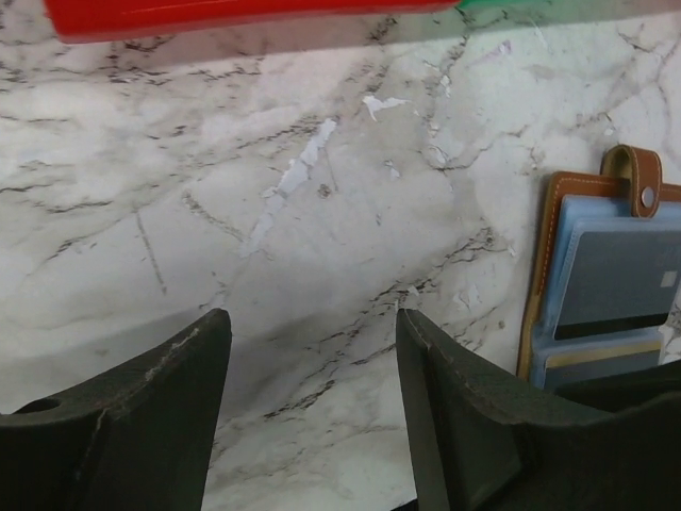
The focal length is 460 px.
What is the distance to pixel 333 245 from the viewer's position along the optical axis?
0.176 m

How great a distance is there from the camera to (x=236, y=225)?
16.0 centimetres

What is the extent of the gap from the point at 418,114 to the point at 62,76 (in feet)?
0.405

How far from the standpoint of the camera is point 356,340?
7.33 inches

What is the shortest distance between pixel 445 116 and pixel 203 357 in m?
0.135

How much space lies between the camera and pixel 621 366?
24.1 centimetres

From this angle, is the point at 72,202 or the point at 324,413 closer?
the point at 72,202

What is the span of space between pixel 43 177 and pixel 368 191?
10.9 centimetres

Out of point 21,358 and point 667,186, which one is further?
point 667,186

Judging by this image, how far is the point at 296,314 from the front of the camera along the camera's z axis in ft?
0.570

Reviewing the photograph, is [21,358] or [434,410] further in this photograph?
[21,358]

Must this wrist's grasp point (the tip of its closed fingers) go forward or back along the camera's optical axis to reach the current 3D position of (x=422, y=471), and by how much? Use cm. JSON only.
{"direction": "back", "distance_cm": 4.0}

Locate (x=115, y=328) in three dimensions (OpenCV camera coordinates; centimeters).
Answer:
(-7.3, 2.4, 14.9)

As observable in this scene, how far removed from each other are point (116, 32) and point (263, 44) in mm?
55

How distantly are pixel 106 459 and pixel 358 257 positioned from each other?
4.97 inches

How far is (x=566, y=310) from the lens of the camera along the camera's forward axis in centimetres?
21.4

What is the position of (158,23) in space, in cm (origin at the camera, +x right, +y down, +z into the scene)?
(-4.5, -5.7, 11.3)

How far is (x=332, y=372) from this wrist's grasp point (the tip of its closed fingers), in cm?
4.4

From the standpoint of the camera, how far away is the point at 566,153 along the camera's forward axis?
0.721 ft

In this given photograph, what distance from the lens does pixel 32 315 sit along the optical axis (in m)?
0.138

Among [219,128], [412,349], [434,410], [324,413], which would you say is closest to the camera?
[434,410]

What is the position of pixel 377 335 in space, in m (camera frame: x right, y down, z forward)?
(0.015, 0.033, 0.190)

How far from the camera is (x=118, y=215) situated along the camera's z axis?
0.145m

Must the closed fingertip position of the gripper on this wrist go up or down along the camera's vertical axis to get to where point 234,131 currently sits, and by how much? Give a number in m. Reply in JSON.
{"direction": "up", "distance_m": 0.062}

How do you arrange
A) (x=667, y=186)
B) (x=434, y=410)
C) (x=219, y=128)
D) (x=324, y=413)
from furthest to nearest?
(x=667, y=186), (x=324, y=413), (x=219, y=128), (x=434, y=410)

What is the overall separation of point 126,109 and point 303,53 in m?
0.063

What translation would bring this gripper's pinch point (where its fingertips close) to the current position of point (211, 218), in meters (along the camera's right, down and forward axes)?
(-0.036, -0.033, 0.008)
